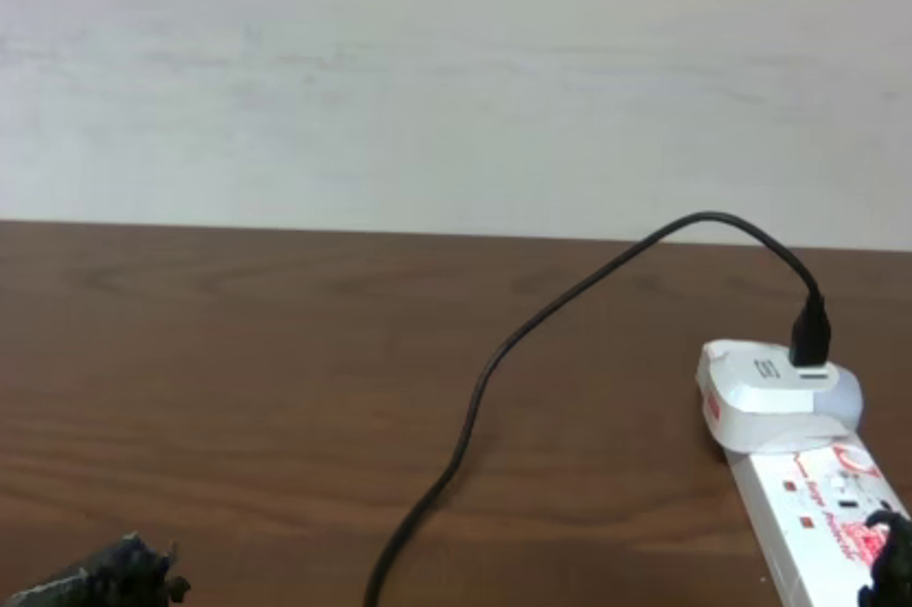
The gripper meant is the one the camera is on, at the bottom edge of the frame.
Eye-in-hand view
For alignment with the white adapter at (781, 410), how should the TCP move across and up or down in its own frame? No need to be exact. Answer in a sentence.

Move the gripper 5 inches right and 4 inches down.

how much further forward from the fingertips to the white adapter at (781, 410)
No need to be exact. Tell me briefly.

8 inches forward.

